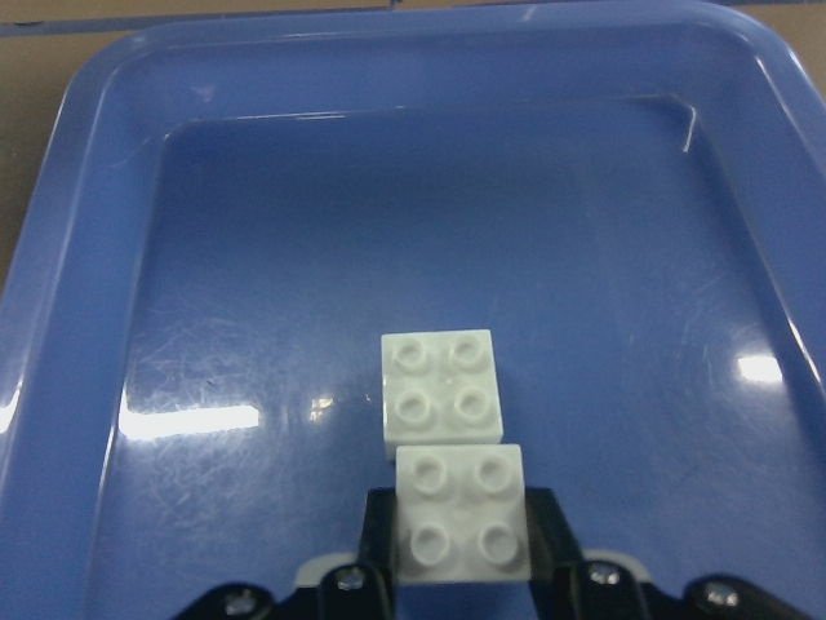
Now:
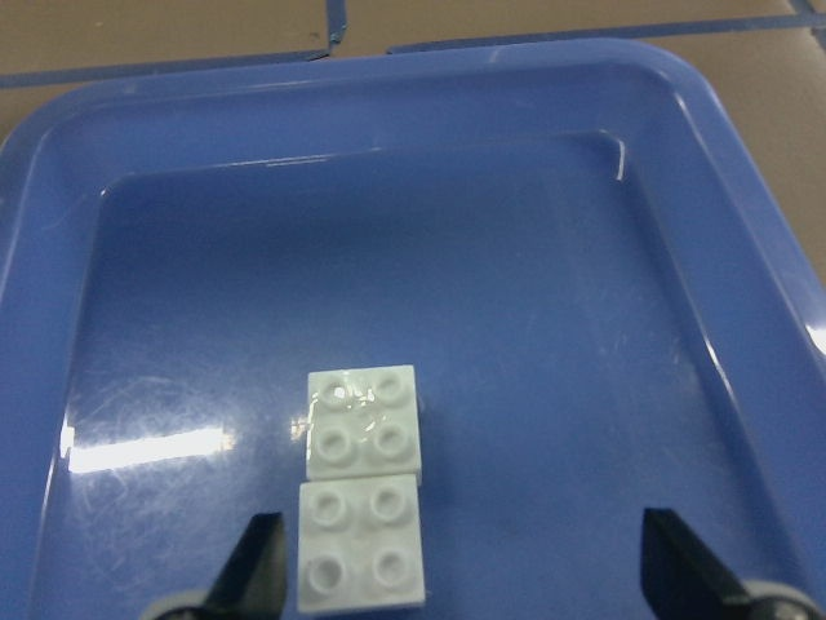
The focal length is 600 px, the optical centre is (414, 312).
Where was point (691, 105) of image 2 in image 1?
[773, 70]
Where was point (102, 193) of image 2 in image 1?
[166, 136]
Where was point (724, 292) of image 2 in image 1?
[804, 260]
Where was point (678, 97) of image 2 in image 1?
[759, 62]
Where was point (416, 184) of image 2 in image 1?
[482, 141]
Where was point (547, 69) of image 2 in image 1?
[624, 28]
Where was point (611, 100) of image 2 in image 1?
[685, 64]
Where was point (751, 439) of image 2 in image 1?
out of view
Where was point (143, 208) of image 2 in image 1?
[206, 154]
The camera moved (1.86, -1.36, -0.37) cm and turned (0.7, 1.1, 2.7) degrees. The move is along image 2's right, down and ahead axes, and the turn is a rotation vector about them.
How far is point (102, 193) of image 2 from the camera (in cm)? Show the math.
In image 1: (166, 136)
Lens distortion: small
Without the rotation = (166, 136) rotated by (-0.7, -1.1, -2.7) degrees = (145, 155)
Shift in x = 145 - 102 = 43 px
Pixels from centre = 145 - 414 = -269 px
Depth = (focal length · move right - pixels from centre · move ahead) / shift = (600 · 1.86 - (-269) · (-0.37)) / 43 = (1116 - 99.53) / 43 = 1016.47 / 43 = 23.6 cm
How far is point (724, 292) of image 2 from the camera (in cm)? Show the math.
In image 1: (804, 260)
Lens distortion: small
Without the rotation = (804, 260) rotated by (-0.7, -1.1, -2.7) degrees = (785, 250)
Shift in x = 785 - 724 = 61 px
Pixels from centre = 785 - 414 = 371 px
Depth = (focal length · move right - pixels from centre · move ahead) / shift = (600 · 1.86 - 371 · (-0.37)) / 61 = (1116 - (-137.27)) / 61 = 1253.27 / 61 = 20.5 cm
